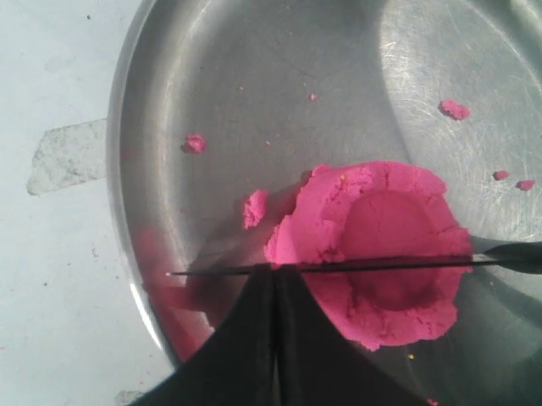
Query: Looking at this picture, how long is the pink dough at (255, 207)? Answer in mm. No need to be exact.
Result: About 14 mm
Query: Estimate the camera's range to the pink dough at (255, 207). Answer in mm. No need to be exact.
Result: About 158 mm
